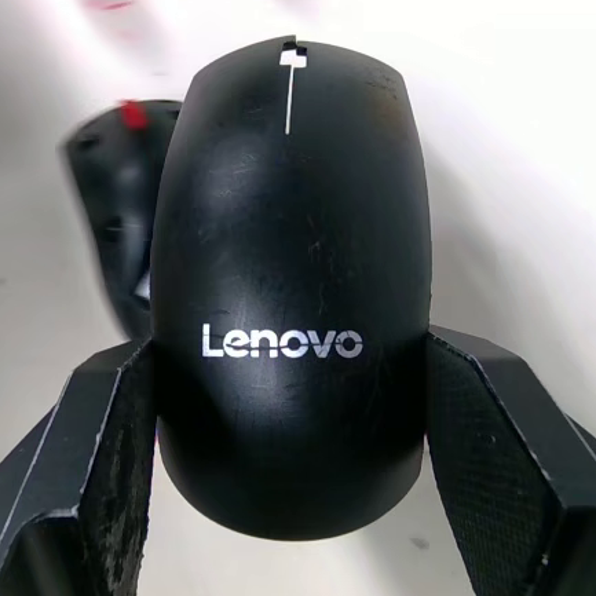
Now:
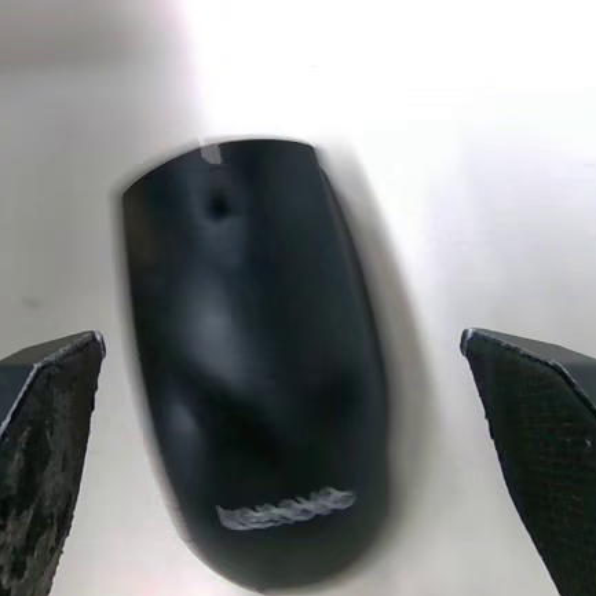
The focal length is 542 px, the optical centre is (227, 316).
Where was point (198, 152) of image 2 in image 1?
moved
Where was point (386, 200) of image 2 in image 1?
hidden
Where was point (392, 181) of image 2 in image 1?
hidden
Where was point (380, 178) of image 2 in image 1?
hidden
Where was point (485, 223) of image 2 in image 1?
hidden
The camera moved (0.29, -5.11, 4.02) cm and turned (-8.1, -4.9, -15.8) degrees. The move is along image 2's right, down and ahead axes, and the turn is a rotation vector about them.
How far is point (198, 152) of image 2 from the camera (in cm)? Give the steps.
Match in image 1: it moved, so can't triangulate
Estimated depth ≈ 14.2 cm
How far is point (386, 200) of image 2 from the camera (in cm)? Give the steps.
Match in image 1: hidden, so can't triangulate
Estimated depth ≈ 16.4 cm
